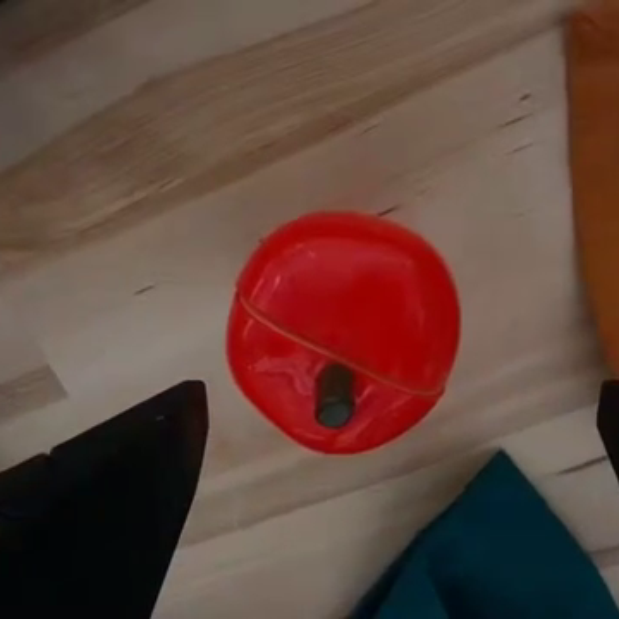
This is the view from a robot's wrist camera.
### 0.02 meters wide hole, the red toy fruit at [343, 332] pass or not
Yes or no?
no

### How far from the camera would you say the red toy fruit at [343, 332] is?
around 0.118 meters

